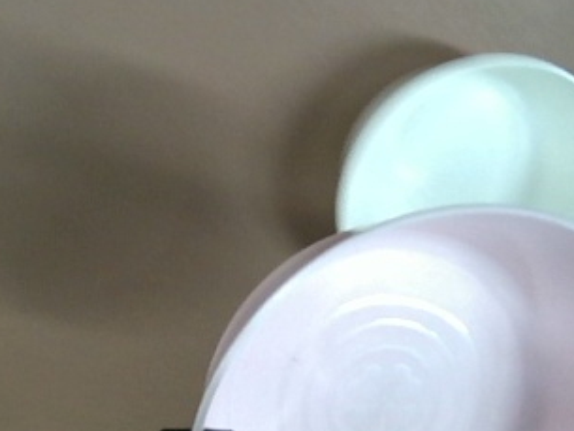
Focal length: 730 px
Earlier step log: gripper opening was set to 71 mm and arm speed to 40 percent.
1. depth from camera for the surface at (204,343)
Roughly is fine.
344 mm.
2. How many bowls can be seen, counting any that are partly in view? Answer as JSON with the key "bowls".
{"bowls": 2}
3. Okay, how far behind the surface at (467,322) does the surface at (36,379) sit? Roughly is fine.
147 mm.
4. How far away from the viewer does the pink bowl near (482,418) sit? Roughly is fine.
195 mm.
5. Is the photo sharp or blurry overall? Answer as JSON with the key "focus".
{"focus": "blurry"}
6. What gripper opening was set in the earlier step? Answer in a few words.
71 mm
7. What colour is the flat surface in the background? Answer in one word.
Brown
